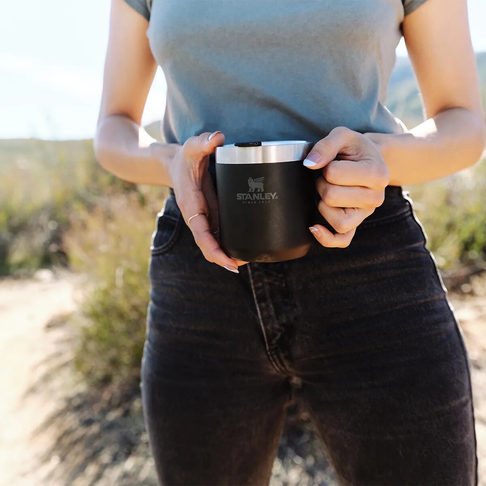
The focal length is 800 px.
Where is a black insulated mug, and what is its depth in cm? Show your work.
Position in the image: (265, 200)
Edges: (262, 141), (267, 261)
Apparent span = √((267 - 262)² + (261 - 141)²) = 120 px
Real span ≈ 10.6 cm
Distance = focal length · real span / apparent span = 800 · 10.6 / 120 = 70.7 cm
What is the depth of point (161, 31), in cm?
83.9
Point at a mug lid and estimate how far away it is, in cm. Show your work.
Position in the image: (262, 151)
Edges: (216, 155), (313, 146)
Apparent span = √((313 - 216)² + (155 - 146)²) = 97 px
Real span ≈ 8.5 cm
Distance = focal length · real span / apparent span = 800 · 8.5 / 97 = 70.1 cm
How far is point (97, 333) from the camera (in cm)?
204.7
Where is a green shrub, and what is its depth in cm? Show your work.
Position in the image: (112, 286)
Edges: (109, 381), (116, 197)
Apparent span = √((116 - 109)² + (381 - 197)²) = 184 px
Real span ≈ 47.2 cm
Distance = focal length · real span / apparent span = 800 · 47.2 / 184 = 205.2 cm
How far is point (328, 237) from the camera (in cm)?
71.5
